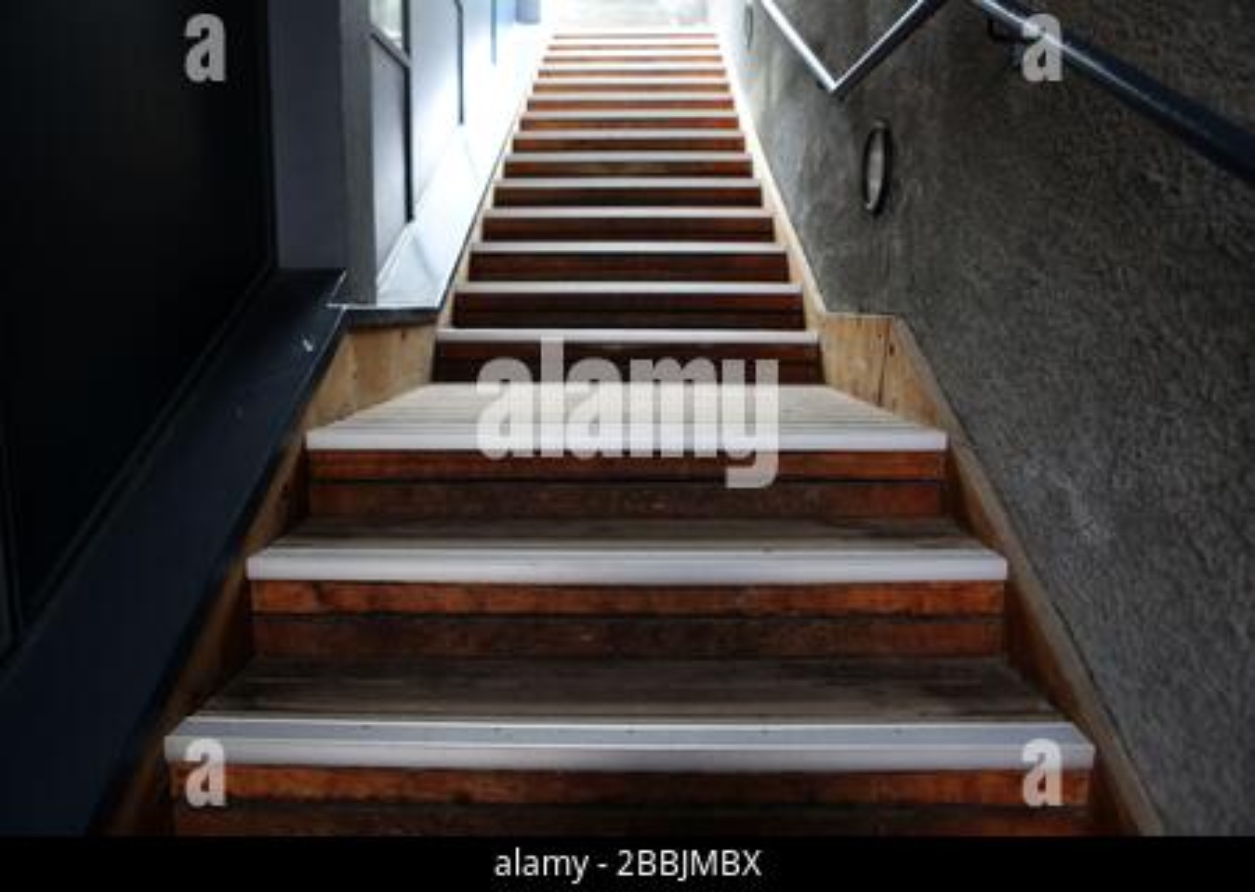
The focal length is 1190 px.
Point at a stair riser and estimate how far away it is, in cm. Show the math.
Pixel: (623, 790)
Endpoints: (171, 790), (1083, 790)
Span in pixels = 1083 − 171 = 912 px
Actual span ≈ 120.1 cm
Distance from the camera = focal length × actual span / span in pixels = 1190 × 120.1 / 912 = 156.7 cm
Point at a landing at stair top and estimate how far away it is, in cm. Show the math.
Pixel: (665, 413)
Endpoints: (308, 436), (944, 436)
Span in pixels = 944 − 308 = 636 px
Actual span ≈ 117.8 cm
Distance from the camera = focal length × actual span / span in pixels = 1190 × 117.8 / 636 = 220.4 cm
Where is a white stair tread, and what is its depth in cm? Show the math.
Pixel: (617, 740)
Endpoints: (165, 748), (1086, 748)
Span in pixels = 1086 − 165 = 921 px
Actual span ≈ 120.1 cm
Distance from the camera = focal length × actual span / span in pixels = 1190 × 120.1 / 921 = 155.2 cm
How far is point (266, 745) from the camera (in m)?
1.55
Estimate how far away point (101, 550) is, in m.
1.64
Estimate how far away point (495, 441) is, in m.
2.05
